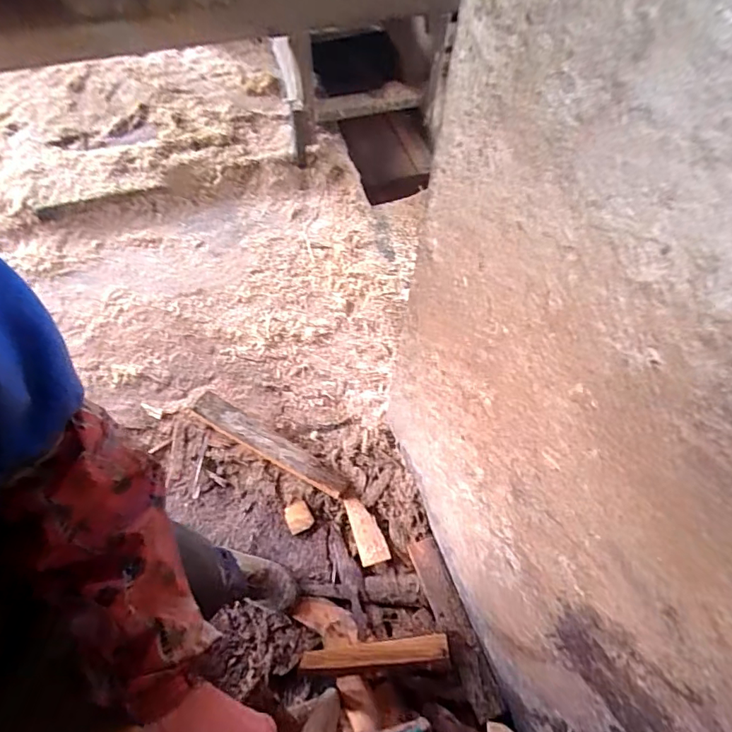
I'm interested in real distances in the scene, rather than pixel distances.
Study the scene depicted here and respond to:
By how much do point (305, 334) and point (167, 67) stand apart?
1593 mm

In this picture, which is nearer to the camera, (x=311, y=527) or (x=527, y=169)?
(x=527, y=169)

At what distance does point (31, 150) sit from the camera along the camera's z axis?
5.830 ft

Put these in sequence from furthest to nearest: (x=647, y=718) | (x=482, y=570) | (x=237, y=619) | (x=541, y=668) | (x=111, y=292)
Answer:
(x=111, y=292) → (x=237, y=619) → (x=482, y=570) → (x=541, y=668) → (x=647, y=718)

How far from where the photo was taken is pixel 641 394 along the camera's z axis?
14.69 inches

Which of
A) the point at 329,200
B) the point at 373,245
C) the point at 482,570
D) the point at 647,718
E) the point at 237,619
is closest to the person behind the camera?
the point at 647,718

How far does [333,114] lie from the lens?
2043 millimetres

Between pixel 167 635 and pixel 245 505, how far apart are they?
1.010m

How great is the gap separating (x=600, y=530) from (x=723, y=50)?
42.1 centimetres

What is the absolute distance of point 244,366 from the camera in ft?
5.013

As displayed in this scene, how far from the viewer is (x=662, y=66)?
10.81 inches

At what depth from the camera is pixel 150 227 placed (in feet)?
5.900

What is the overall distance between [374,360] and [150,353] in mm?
743

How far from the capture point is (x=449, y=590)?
1133mm

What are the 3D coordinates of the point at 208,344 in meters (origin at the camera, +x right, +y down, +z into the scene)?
(-0.541, -0.074, 1.579)

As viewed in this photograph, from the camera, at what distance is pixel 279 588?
114.9 centimetres

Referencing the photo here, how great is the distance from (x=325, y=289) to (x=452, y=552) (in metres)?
1.022

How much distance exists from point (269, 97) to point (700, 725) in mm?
2612

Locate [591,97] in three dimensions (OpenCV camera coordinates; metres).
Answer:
(0.160, -0.191, 0.327)

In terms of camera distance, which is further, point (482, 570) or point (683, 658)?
point (482, 570)

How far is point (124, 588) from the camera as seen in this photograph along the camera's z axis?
1.003 feet

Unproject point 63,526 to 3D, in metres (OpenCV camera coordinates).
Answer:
(-0.197, 0.104, 0.299)

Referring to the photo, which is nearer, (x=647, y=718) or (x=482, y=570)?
(x=647, y=718)
